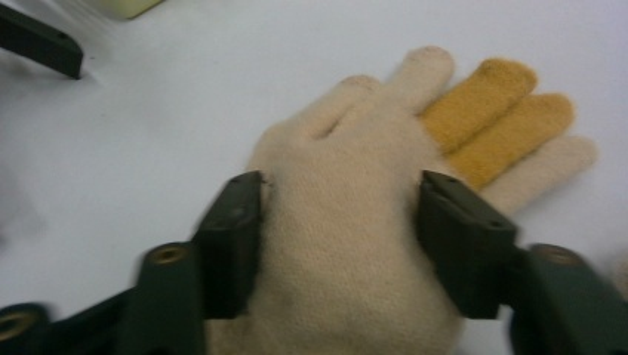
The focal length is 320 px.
In camera coordinates, pixel (x=110, y=30) has a depth of 0.197 meters.
Given pixel (x=129, y=169) and pixel (x=258, y=68), the farther one from the lens is pixel (x=258, y=68).
Between pixel (x=234, y=272) and pixel (x=59, y=203), the object deeper in the scene is pixel (x=59, y=203).
Looking through the camera, pixel (x=530, y=85) is about 0.134 meters away.
The camera is separated from pixel (x=171, y=230) by 0.127 meters.
Going straight from pixel (x=59, y=203) to pixel (x=234, y=272) covers 0.115 meters.
